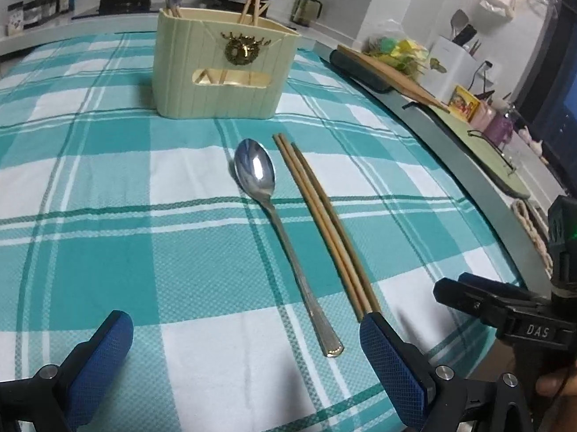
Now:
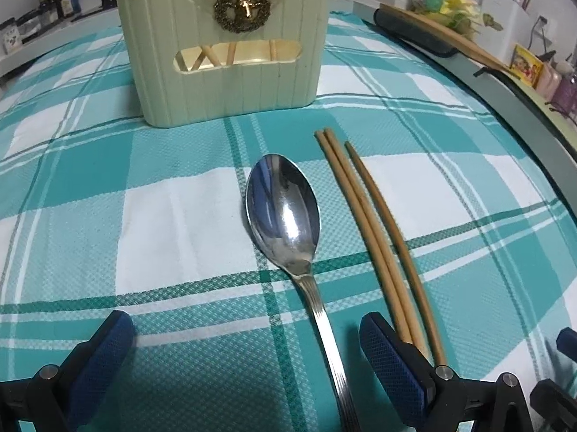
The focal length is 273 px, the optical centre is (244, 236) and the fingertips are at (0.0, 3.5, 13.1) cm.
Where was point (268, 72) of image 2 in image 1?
[248, 92]
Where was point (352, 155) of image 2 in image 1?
[295, 150]
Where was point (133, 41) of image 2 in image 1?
[169, 57]
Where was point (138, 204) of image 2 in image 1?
[161, 159]
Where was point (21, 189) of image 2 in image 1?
[56, 142]
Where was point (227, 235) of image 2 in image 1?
[222, 179]
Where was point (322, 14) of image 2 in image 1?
[290, 59]
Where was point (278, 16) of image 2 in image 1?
[262, 58]
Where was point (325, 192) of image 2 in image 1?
[277, 166]
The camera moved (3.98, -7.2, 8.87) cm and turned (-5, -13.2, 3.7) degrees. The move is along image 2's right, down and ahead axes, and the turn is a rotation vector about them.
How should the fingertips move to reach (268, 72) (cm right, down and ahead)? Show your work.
In image 1: (248, 92)
Lens distortion: too large to triangulate
Estimated depth ≈ 18.5 cm
Right of the camera ≈ 1.9 cm
Down from the camera ≈ -12.9 cm
Offset = (right, down, depth) − fingertips = (1.9, -12.9, 18.5) − (0.0, 3.5, 13.1) = (1.9, -16.4, 5.4) cm
Between the fingers? no
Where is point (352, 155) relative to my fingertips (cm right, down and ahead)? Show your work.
In image 1: (295, 150)
Lens distortion: significant, but it mostly cancels in the depth
Corrected for the turn = (295, 150) rotated by (5, 13.2, -3.7) degrees = (360, 110)
Disparity in y = 110 − 155 = -45 px
Pixels from centre = 110 − 236 = -126 px
Depth = (focal length × move down − pixels from centre × move ahead) ÷ disparity = (273 × (-7.2) − (-126) × 8.87) ÷ (-45) = (-1965.6 − (-1117.62)) ÷ (-45) = -847.98 ÷ (-45) = 18.8 cm
Right of the camera ≈ 8.2 cm
Down from the camera ≈ -6.2 cm
Offset = (right, down, depth) − fingertips = (8.2, -6.2, 18.8) − (0.0, 3.5, 13.1) = (8.2, -9.7, 5.7) cm
Between the fingers? no
